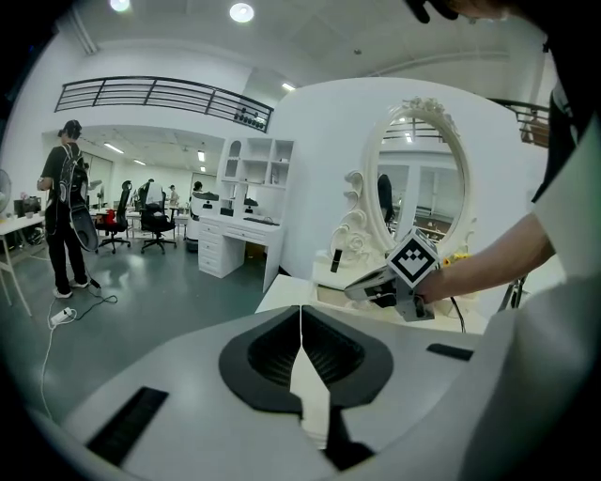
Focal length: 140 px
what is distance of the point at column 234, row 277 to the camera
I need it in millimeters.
1771 mm, roughly.

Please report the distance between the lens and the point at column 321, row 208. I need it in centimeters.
Estimated at 155.6 cm.

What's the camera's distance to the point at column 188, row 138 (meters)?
I'd estimate 2.338 m.

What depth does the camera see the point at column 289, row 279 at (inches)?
Somewhere near 20.7 in.

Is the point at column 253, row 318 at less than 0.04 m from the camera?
Nope.

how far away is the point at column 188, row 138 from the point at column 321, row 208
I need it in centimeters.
About 347.7 cm, straight-line.

